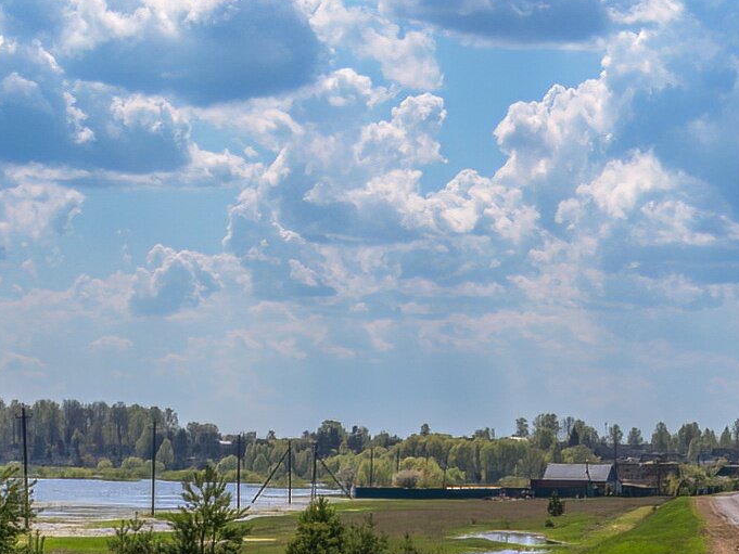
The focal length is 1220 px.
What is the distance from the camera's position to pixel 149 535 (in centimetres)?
5315

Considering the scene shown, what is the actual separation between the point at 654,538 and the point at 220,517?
16935 millimetres

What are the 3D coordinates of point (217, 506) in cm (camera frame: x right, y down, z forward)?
(-596, 903, 4743)

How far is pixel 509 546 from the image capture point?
70329 millimetres

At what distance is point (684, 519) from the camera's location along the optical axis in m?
62.7

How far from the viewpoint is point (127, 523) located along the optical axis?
1896 inches

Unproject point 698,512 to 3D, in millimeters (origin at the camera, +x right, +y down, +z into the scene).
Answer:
(19871, 14291, 74795)

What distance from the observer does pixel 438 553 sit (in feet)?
190

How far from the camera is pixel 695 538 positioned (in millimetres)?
45118

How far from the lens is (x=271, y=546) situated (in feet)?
225

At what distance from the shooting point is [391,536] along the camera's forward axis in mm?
78931

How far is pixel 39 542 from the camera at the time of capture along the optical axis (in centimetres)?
3573

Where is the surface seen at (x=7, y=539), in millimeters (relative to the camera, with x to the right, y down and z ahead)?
(-11900, 8628, 39319)
